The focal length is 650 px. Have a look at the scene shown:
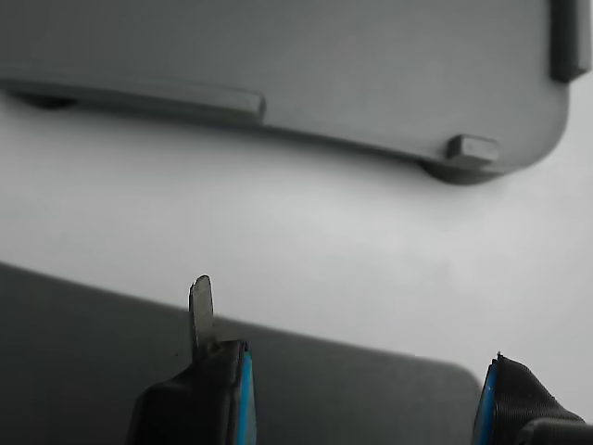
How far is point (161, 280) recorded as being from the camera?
25.0 cm

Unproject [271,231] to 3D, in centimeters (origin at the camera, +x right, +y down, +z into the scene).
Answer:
(-1.4, -0.2, 25.0)

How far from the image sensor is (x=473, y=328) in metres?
0.25

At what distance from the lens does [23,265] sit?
0.25 metres

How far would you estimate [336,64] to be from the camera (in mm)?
218

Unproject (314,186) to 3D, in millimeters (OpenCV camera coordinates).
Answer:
(3, -20, 250)

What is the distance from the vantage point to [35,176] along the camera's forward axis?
0.25 metres

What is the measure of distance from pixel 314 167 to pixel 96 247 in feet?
0.31

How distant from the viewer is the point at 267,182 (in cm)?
25.0

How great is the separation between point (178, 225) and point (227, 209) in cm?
2.1

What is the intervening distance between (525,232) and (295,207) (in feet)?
0.31

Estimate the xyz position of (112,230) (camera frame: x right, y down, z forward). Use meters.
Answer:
(-0.079, -0.003, 0.251)

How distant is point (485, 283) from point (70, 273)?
0.555 feet

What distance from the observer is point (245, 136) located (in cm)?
25.0

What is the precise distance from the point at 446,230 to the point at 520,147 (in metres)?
0.05

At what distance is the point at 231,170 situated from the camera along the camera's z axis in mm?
250

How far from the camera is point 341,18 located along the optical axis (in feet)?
0.72

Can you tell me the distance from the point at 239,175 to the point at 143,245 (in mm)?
48
